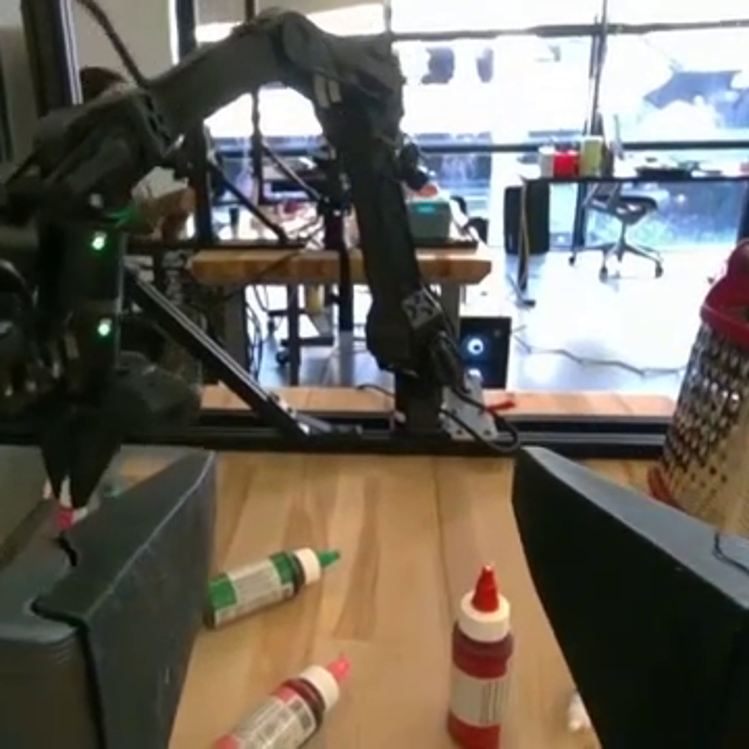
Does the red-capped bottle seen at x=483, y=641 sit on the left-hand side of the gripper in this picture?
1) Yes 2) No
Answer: 2)
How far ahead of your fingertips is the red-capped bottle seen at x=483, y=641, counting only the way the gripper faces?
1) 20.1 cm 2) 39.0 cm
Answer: 1)
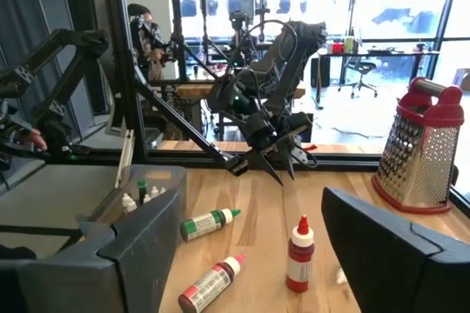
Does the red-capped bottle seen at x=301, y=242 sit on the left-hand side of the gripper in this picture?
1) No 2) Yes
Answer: 1)
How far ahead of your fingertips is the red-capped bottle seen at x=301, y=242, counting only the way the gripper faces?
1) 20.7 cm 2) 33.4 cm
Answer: 1)
